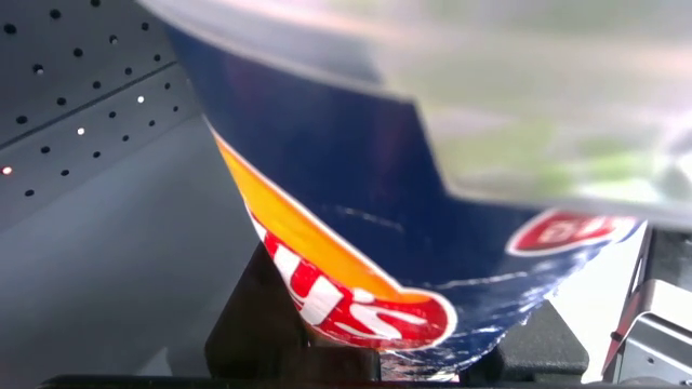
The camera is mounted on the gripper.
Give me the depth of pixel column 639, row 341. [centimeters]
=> around 38.8 centimeters
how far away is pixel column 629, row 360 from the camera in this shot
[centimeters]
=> around 38.4 centimeters
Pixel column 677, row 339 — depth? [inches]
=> around 14.7 inches
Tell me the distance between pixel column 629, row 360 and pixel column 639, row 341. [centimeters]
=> around 2.4 centimeters
